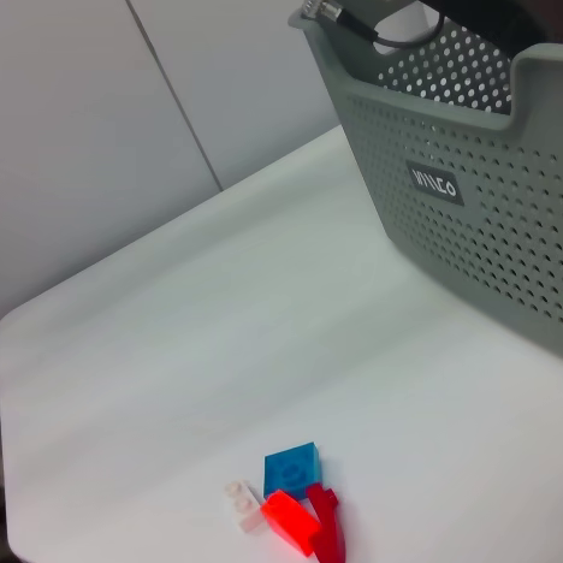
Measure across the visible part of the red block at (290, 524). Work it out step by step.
True size ~ 1.8 cm
Edges: (280, 535), (305, 510)
Size in pixels = sqrt((305 - 280)**2 + (535 - 510)**2) = 35 px
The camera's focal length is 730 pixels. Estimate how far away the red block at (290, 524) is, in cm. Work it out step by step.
Distance = focal length * true size / size in pixels = 730 * 1.8 / 35 = 37.5 cm
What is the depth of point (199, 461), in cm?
47.4
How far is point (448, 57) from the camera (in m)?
0.586
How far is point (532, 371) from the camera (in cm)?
41.8
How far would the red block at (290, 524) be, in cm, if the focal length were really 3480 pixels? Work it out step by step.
Distance = focal length * true size / size in pixels = 3480 * 1.8 / 35 = 179.0 cm
